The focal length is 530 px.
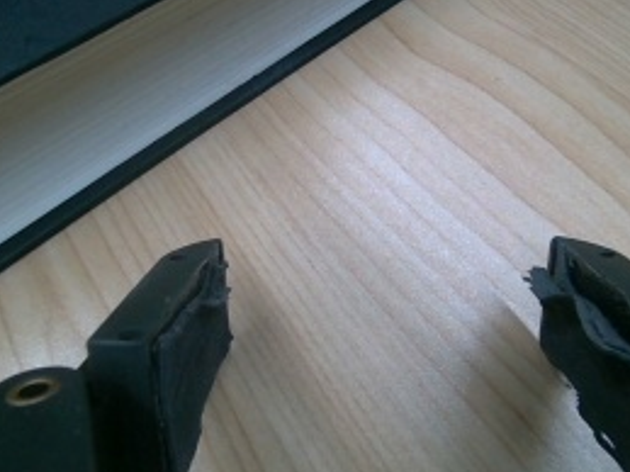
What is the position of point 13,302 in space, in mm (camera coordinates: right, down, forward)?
(-62, 14, 112)

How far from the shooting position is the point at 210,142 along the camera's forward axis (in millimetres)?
131

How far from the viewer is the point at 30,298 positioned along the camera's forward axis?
112 millimetres

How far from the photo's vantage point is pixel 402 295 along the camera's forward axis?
11.1 cm

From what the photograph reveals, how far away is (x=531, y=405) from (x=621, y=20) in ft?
0.390

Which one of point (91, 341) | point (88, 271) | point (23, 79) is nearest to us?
point (91, 341)

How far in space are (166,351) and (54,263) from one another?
0.064m

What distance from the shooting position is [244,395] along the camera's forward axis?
0.335 ft

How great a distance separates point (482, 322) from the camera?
0.108 m

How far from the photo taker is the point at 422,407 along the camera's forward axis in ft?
0.329

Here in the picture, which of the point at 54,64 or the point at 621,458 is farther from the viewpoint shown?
the point at 54,64

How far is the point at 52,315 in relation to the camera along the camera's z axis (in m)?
0.110

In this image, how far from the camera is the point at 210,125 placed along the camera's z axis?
13.3 cm

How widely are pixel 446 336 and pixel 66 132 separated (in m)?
0.089

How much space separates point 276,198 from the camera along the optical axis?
0.123m

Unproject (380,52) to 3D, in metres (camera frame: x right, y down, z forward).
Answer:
(0.018, -0.051, 0.145)

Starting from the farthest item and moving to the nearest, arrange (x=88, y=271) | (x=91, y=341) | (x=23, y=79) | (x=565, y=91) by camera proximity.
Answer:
(x=565, y=91)
(x=88, y=271)
(x=23, y=79)
(x=91, y=341)

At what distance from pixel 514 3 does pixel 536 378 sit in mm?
111

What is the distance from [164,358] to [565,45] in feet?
0.456

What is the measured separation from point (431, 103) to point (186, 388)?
0.097 metres

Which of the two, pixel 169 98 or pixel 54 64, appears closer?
pixel 54 64

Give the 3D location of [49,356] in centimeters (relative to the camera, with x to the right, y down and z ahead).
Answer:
(-5.2, 2.4, 10.6)

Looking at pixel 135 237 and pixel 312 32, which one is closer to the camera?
pixel 135 237
